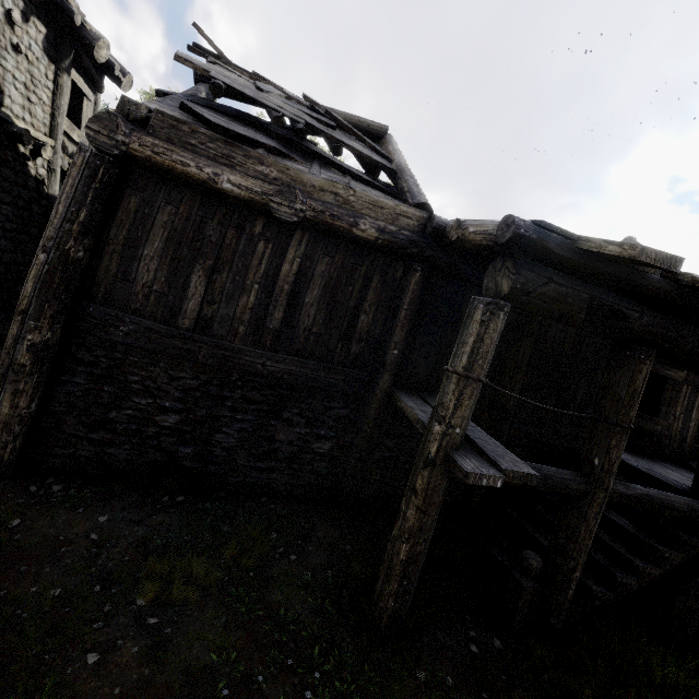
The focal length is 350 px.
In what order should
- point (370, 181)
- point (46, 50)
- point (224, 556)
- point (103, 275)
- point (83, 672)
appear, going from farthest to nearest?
point (46, 50) > point (370, 181) > point (103, 275) > point (224, 556) > point (83, 672)

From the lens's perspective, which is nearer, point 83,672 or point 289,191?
point 83,672

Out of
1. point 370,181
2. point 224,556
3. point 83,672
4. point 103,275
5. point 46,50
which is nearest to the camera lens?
point 83,672

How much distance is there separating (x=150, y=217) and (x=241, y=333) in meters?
2.06

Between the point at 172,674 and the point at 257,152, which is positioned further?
the point at 257,152

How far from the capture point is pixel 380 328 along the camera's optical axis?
236 inches

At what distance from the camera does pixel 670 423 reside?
784 cm

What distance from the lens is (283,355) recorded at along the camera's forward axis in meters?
5.57

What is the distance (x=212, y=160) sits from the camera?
5.05 m

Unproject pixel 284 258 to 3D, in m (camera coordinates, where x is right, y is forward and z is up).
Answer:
(-1.02, 5.47, 1.43)

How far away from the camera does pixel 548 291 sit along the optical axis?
3949 millimetres

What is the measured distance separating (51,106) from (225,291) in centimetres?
761

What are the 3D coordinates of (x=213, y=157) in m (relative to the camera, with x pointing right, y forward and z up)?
(-1.97, 5.05, 2.77)

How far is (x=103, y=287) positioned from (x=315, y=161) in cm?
406

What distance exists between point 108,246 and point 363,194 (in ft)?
12.5

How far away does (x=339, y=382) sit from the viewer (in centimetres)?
588

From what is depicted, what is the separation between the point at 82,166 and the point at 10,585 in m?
4.84

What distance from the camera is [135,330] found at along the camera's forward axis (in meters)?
5.06

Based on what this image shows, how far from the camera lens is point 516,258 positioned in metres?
3.86

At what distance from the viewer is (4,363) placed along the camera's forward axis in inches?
179

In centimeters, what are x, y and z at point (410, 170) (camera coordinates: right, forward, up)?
(125, 722, 369)

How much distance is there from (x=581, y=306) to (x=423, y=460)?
258 centimetres

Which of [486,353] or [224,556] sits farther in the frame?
[224,556]
